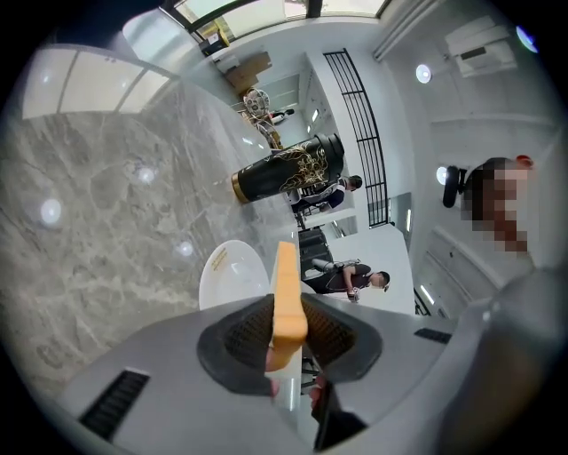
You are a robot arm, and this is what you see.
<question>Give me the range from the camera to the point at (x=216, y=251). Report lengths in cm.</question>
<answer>13.5</answer>
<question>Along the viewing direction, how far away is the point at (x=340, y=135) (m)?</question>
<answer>3.169</answer>
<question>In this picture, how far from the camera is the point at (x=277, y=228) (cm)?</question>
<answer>43.5</answer>
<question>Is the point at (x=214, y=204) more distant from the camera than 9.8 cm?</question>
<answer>yes</answer>
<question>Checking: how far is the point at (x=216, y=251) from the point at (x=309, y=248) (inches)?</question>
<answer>137.7</answer>
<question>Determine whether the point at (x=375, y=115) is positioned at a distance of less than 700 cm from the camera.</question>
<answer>yes</answer>
